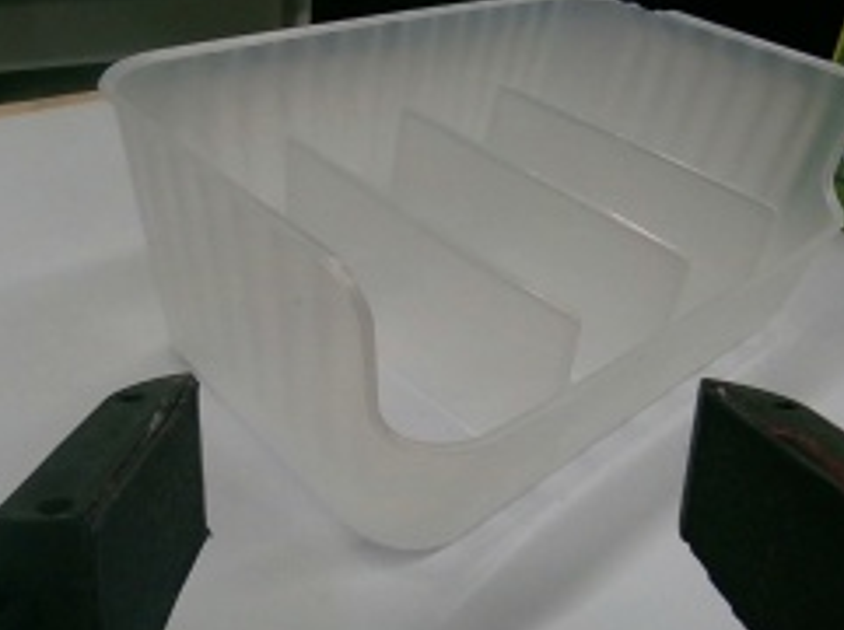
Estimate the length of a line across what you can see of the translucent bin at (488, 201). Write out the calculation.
True size ≈ 24.1 cm
Edges: (168, 319), (842, 212)
Size in pixels = √((842 - 168)² + (319 - 212)²) = 682 px
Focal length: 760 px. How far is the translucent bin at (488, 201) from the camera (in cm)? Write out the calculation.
Depth = focal length × true size / size in pixels = 760 × 24.1 / 682 = 26.9 cm
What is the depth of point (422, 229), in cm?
22.1
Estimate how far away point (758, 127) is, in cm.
29.8
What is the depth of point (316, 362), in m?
0.18
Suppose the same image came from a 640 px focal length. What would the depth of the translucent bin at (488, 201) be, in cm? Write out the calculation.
Depth = focal length × true size / size in pixels = 640 × 24.1 / 682 = 22.6 cm
